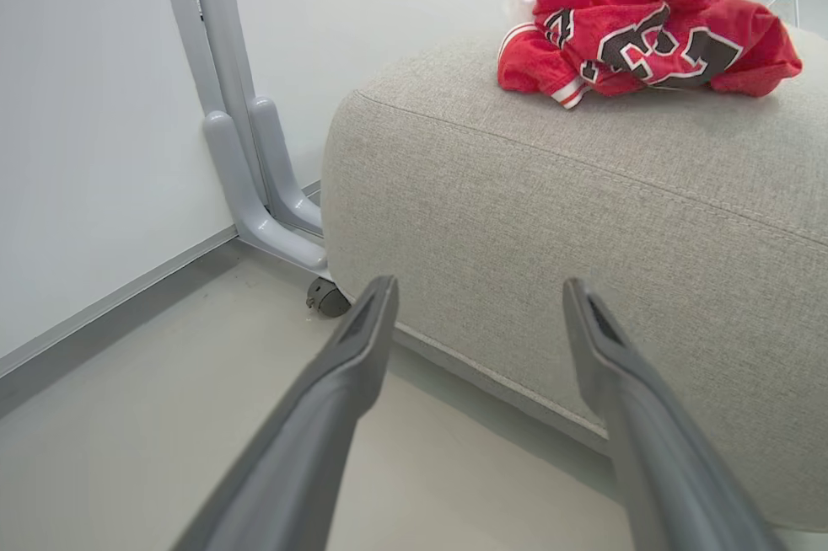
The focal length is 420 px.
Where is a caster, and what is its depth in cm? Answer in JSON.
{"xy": [326, 298], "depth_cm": 53.0}
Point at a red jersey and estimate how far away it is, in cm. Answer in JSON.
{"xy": [645, 49], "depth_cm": 25.8}
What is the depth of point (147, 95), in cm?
41.6
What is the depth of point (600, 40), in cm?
25.8
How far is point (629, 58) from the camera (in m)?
0.257
